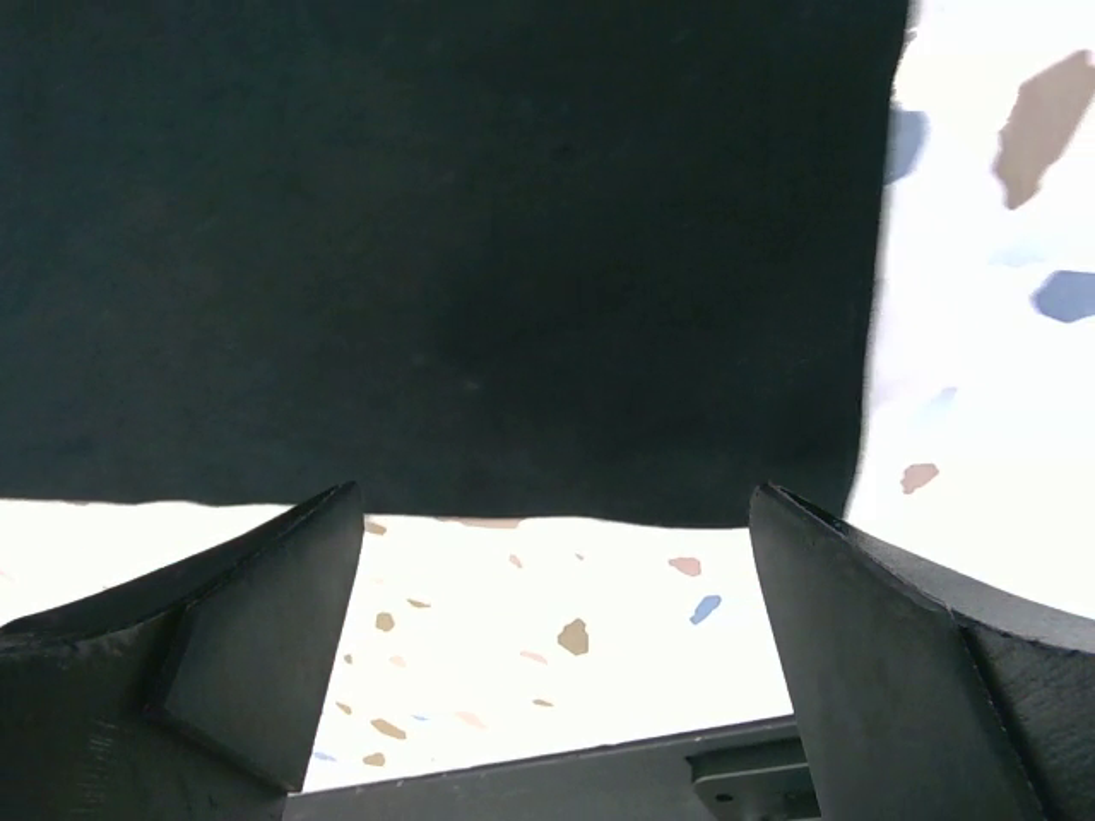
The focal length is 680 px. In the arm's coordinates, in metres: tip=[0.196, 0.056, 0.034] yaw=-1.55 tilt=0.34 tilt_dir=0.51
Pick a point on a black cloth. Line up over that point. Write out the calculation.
Black cloth: at (473, 257)
Where the gripper would land: (575, 428)
Offset right in the picture ≈ -0.024 m
Offset up in the picture ≈ 0.046 m
Picture right, in the arm's axes = (cos(yaw), sin(yaw)) = (cos(-1.55), sin(-1.55)) = (0.021, -1.000)
Picture up, in the arm's axes = (-sin(yaw), cos(yaw)) = (1.000, 0.021)
Move = offset right × picture right + offset up × picture up = -0.024 × (0.021, -1.000) + 0.046 × (1.000, 0.021) = (0.045, 0.025) m
Target = tip + move = (0.196, 0.056) + (0.045, 0.025) = (0.241, 0.081) m
Distance to move = √(0.045² + 0.025²) = 0.051 m
Lined up already (within 0.02 m)? 0.051 ≥ 0.02, so no
